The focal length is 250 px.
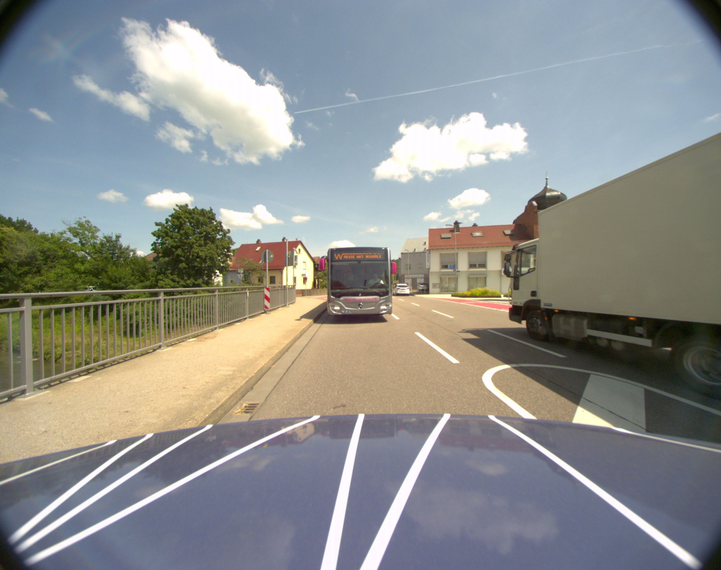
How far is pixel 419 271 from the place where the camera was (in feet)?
184

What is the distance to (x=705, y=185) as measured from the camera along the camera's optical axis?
9.64ft

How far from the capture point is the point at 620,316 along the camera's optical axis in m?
3.93

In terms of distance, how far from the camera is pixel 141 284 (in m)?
31.4

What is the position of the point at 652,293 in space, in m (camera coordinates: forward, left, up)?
(3.49, -4.02, -0.08)

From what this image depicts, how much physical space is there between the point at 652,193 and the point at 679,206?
0.40 metres

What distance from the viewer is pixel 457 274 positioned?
3285 centimetres

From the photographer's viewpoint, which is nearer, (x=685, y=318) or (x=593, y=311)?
(x=685, y=318)

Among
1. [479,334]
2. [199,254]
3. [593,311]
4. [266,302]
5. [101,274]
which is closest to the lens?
[593,311]

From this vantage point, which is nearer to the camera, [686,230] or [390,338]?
[686,230]

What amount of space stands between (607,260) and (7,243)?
7010cm

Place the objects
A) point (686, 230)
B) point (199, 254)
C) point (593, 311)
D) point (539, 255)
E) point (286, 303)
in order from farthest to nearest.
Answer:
point (199, 254), point (286, 303), point (539, 255), point (593, 311), point (686, 230)

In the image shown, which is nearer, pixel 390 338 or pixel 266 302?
pixel 390 338

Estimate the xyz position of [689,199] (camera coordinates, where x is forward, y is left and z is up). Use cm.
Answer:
(308, -399, 108)

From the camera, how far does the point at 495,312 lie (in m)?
12.9

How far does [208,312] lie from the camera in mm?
7276

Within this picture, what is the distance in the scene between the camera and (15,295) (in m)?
40.8

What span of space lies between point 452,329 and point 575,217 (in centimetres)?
478

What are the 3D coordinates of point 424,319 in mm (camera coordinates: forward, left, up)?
(11220, -2762, -1381)

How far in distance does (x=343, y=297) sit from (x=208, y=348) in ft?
15.1

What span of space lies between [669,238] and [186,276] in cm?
4022

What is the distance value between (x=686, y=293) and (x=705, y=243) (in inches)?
24.2

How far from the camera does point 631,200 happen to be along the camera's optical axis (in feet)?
12.2
